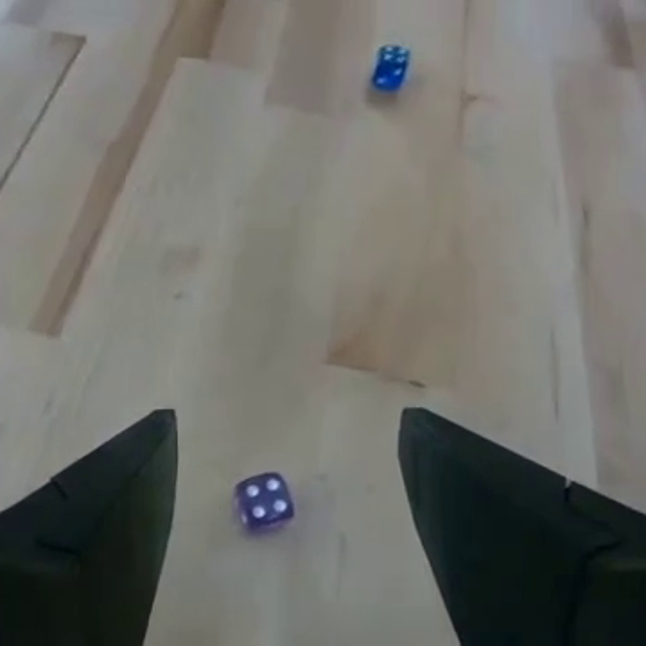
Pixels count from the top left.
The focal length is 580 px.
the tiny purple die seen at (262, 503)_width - 0.6 inches
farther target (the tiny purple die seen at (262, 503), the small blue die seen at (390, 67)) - the small blue die
